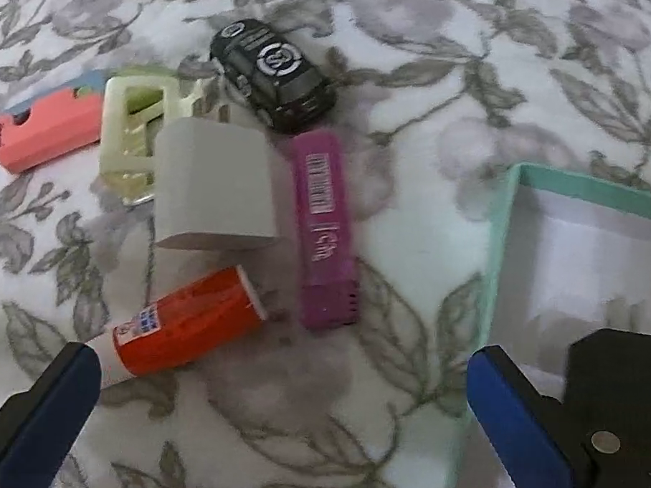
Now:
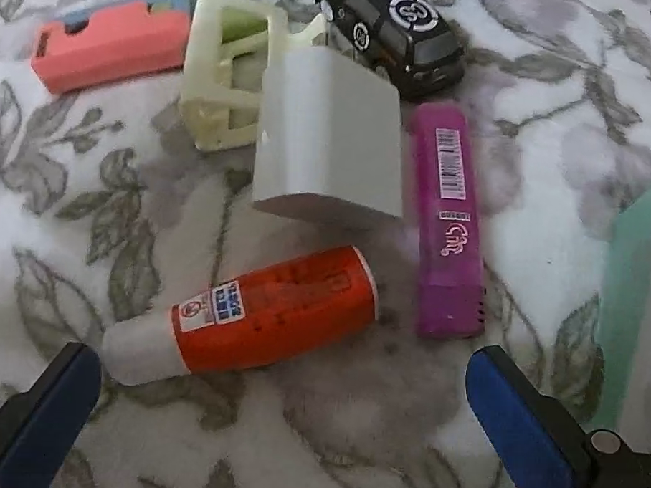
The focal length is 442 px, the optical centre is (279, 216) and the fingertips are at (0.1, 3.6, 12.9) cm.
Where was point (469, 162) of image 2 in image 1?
[339, 177]
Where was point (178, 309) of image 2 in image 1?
[117, 330]
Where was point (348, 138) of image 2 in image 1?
[214, 185]
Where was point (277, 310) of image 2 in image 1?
[181, 321]
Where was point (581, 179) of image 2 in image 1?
[457, 170]
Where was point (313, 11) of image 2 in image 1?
[210, 67]
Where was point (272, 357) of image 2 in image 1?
[186, 358]
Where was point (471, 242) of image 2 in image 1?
[341, 246]
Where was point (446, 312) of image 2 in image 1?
[322, 305]
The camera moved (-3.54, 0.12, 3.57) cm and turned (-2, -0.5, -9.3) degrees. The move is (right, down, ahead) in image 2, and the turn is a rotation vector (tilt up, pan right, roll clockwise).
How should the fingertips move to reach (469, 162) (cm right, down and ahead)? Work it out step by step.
In image 1: (339, 177)
Lens distortion: too large to triangulate
Estimated depth ≈ 13.5 cm
Right of the camera ≈ 6.2 cm
Down from the camera ≈ -1.8 cm
Offset = (right, down, depth) − fingertips = (6.2, -1.8, 13.5) − (0.1, 3.6, 12.9) = (6.1, -5.4, 0.6) cm
Would the fingertips close on that exact spot? no
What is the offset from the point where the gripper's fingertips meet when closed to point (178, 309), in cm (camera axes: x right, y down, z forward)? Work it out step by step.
In image 1: (117, 330)
Lens distortion: too large to triangulate
Estimated depth ≈ 11.1 cm
Right of the camera = (x − centre x) × depth / focal length = (178 − 279) × 11.1 / 442 = -2.5 cm
Down from the camera = (y − centre y) × depth / focal length = (309 − 216) × 11.1 / 442 = 2.3 cm
Offset = (right, down, depth) − fingertips = (-2.5, 2.3, 11.1) − (0.1, 3.6, 12.9) = (-2.6, -1.3, -1.8) cm
Would the fingertips close on that exact spot? maybe
